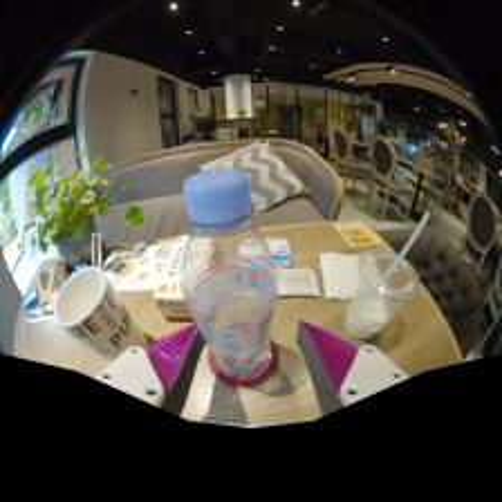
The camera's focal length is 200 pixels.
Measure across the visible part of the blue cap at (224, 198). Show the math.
Physical size ≈ 3.0 cm
Edges: (184, 198), (249, 198)
Apparent size = 249 - 184 = 65 px
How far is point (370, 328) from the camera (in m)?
0.205
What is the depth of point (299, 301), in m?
0.295
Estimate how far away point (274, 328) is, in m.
0.259
